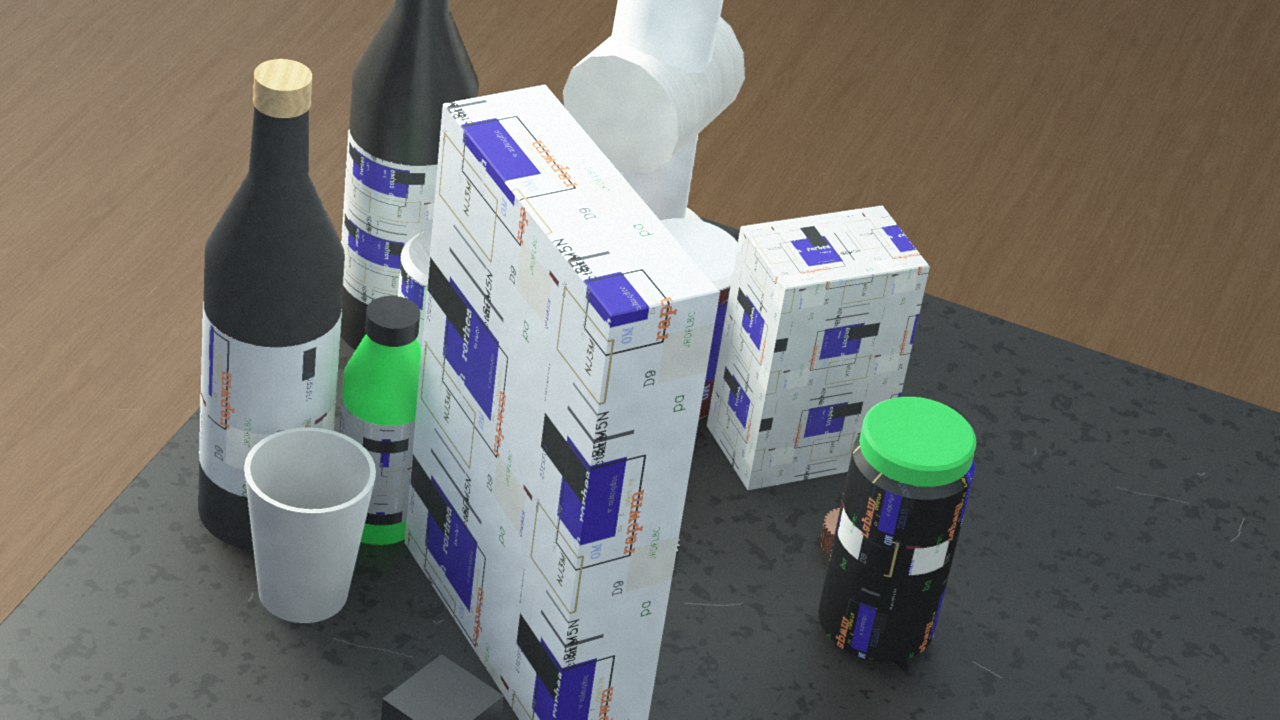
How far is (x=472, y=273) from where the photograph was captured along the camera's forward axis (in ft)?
4.804

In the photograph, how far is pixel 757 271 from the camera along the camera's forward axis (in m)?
1.649

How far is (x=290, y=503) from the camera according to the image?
158.9cm

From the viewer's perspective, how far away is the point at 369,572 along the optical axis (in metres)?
1.617

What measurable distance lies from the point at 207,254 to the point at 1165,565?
60.9 cm

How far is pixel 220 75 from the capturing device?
3.140 meters

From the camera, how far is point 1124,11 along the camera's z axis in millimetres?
3488

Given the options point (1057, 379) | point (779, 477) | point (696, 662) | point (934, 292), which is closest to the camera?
point (696, 662)

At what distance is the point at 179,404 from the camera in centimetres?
268.7

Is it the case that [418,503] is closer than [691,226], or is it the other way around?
[418,503]

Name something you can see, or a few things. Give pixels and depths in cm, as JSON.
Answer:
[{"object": "jar", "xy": [897, 529], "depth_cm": 153.9}, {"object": "box", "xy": [553, 409], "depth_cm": 140.9}]

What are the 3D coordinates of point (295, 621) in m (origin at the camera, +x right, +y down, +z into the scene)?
(-0.193, 0.147, 1.577)

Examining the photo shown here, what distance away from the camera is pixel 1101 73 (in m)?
3.365

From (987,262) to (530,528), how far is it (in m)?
1.631

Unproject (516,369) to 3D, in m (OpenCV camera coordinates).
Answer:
(-0.063, 0.005, 1.439)

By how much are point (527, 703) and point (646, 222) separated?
0.294 metres

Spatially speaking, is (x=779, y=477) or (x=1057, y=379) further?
(x=1057, y=379)

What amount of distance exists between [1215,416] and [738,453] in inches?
13.09
